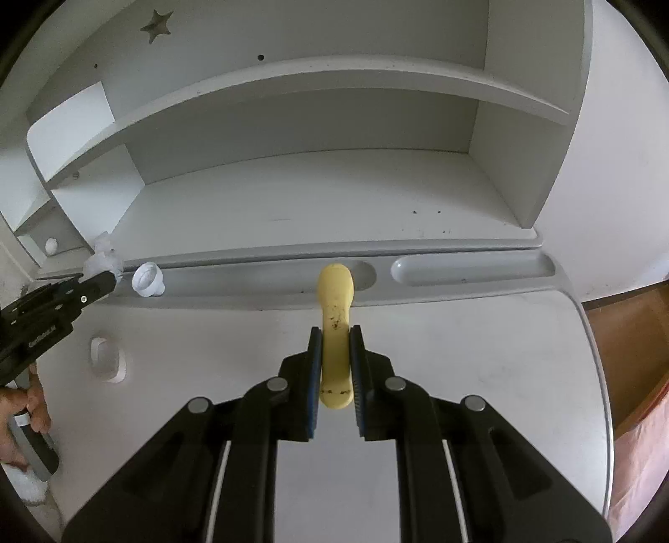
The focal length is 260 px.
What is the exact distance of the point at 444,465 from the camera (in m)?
0.04

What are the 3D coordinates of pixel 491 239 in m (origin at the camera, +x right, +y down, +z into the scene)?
(0.153, -0.033, 0.208)

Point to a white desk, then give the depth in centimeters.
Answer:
[460,334], 15.4 centimeters

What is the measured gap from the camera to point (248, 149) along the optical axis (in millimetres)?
298

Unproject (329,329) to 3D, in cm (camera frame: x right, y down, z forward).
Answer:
(-0.1, 2.6, 11.8)

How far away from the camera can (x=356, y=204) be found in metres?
0.26

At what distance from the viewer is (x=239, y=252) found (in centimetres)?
22.3

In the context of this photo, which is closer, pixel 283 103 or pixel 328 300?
pixel 328 300

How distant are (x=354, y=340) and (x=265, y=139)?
0.29 meters

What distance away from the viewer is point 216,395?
0.461 ft

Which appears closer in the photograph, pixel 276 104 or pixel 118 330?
pixel 118 330

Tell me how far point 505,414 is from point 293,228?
0.764 feet

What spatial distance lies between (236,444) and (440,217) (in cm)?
24.8

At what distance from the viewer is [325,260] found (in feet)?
0.69

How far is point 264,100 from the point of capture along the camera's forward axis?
0.821 feet

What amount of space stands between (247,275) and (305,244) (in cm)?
5.6

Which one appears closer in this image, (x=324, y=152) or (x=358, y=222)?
(x=358, y=222)

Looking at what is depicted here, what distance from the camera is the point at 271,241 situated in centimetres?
23.3

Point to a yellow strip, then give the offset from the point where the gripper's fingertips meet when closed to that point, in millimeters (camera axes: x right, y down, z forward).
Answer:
(334, 326), offset (1, -12, -10)
